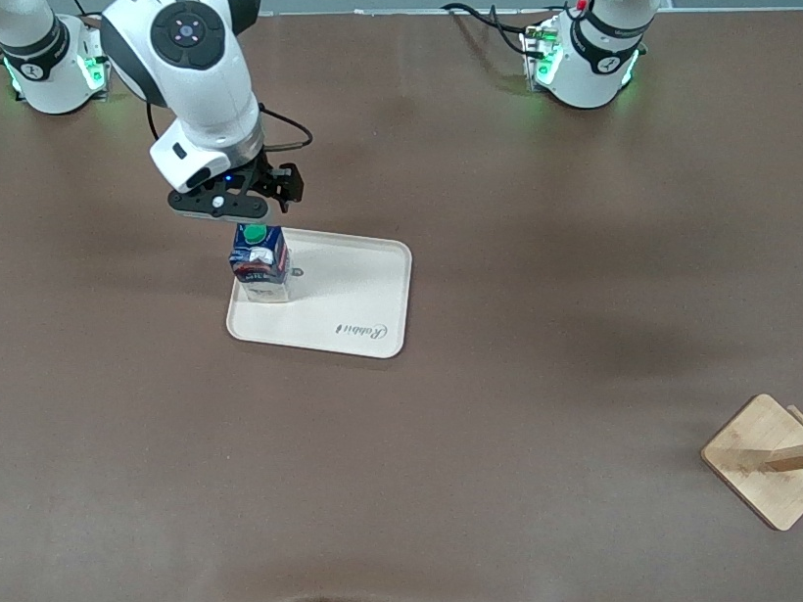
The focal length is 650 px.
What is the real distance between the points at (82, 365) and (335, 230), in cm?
50.2
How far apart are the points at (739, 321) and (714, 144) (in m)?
0.36
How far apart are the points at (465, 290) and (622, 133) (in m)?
0.46
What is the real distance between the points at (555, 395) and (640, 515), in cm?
21.6
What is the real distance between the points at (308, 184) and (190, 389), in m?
0.44
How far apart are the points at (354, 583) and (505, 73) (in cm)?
100.1
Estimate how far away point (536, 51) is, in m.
1.29
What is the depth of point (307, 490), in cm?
102.4
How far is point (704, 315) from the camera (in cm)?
111.3
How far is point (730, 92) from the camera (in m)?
1.28
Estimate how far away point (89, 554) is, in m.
1.00
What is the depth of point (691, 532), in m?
0.99
